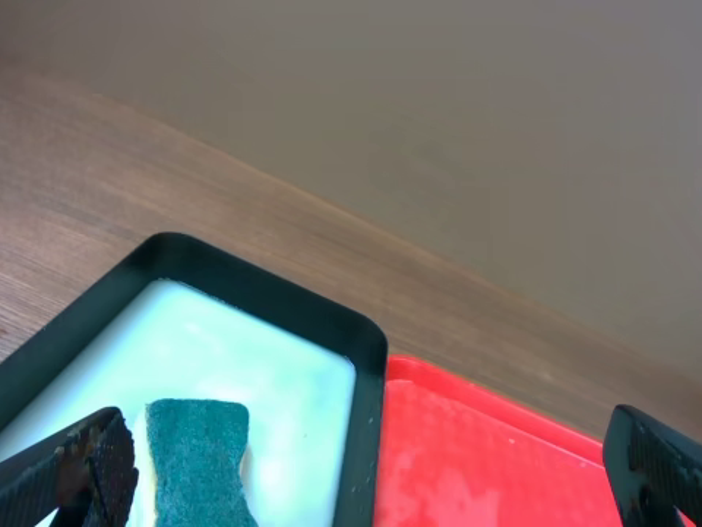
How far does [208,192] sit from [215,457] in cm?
32.6

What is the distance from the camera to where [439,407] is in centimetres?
38.1

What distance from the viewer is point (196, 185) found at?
1.664 feet

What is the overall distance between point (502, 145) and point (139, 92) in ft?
1.44

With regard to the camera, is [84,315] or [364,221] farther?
[364,221]

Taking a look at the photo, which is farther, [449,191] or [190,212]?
[449,191]

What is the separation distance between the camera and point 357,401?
0.34 meters

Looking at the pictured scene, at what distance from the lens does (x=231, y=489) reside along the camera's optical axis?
0.760 ft

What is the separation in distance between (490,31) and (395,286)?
0.29 metres

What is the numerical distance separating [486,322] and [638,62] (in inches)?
12.76

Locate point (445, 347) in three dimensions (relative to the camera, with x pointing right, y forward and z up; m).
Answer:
(0.092, 0.461, -0.082)

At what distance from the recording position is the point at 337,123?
0.56m

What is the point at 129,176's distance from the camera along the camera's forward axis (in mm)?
464

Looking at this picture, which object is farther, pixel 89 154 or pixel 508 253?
pixel 508 253

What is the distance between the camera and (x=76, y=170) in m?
0.43

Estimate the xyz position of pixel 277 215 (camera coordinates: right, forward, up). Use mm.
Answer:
(-81, 528, 52)

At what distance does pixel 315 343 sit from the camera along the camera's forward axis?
0.38 m
